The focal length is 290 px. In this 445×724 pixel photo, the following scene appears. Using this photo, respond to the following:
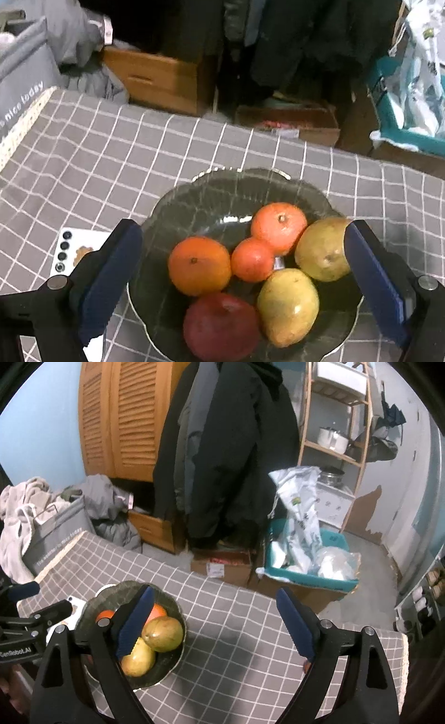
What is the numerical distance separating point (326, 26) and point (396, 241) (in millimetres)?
481

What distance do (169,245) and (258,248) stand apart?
0.370 ft

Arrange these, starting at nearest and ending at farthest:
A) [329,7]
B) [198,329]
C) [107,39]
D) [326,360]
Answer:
1. [198,329]
2. [326,360]
3. [329,7]
4. [107,39]

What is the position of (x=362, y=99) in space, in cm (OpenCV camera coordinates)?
(34.0, -19.2, 62.9)

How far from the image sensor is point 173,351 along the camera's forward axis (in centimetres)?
23.3

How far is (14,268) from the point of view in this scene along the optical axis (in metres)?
0.287

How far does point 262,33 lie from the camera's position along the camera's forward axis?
50.1cm

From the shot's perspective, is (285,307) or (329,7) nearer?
(285,307)

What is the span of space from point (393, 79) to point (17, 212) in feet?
2.622

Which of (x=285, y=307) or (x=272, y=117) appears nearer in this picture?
(x=285, y=307)

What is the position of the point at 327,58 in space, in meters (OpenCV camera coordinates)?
(0.241, -0.277, 0.597)

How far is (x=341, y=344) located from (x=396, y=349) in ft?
0.289

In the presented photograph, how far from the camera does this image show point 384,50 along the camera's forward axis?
21.80 inches

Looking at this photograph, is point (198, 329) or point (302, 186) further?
point (302, 186)

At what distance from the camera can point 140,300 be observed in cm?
27.3

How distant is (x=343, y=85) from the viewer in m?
0.779

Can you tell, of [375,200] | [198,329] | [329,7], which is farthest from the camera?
[329,7]

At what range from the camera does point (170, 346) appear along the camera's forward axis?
0.238m

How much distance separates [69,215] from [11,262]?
0.107 metres

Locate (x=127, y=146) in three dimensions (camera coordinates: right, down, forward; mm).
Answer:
(-138, -47, 403)

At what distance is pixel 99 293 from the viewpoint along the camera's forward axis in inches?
3.11

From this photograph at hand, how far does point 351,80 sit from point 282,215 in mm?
596

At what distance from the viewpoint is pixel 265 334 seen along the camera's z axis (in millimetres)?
254
